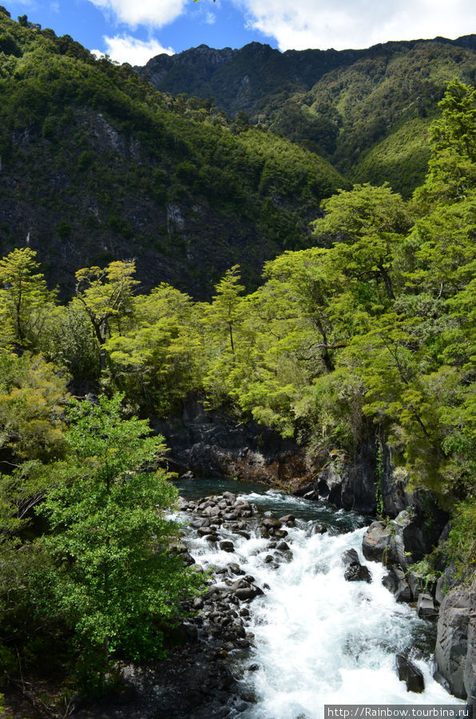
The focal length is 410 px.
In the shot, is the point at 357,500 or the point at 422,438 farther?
the point at 357,500

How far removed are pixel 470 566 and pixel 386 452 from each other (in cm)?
742

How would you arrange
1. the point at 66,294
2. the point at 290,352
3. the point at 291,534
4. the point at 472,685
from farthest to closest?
1. the point at 66,294
2. the point at 290,352
3. the point at 291,534
4. the point at 472,685

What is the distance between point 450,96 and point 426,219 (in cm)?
1178

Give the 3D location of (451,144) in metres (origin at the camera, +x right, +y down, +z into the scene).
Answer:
(13.42, -13.52, 25.80)

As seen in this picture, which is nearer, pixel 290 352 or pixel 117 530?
pixel 117 530

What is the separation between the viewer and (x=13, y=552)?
868 cm

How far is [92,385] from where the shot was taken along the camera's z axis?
32250 mm

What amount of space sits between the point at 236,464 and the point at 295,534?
455 inches

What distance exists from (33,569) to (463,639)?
30.5 ft

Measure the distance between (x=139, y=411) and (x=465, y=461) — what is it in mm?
25370

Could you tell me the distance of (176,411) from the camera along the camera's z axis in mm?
32594

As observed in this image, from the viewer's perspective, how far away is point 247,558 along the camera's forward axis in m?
15.1

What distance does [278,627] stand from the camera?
1171cm

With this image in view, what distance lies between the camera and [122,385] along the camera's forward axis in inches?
1293

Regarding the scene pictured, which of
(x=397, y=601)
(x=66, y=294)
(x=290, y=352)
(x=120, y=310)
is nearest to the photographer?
(x=397, y=601)

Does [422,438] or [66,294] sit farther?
[66,294]

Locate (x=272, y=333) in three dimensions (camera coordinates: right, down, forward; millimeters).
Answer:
(2655, -1983, 31375)

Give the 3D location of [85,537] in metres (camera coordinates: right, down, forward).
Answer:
(-3.18, 3.71, 8.57)

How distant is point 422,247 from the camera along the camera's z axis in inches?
789

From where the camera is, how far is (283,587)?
13555 mm

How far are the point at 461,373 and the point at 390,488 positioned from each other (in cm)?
621

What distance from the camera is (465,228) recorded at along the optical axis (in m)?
16.3
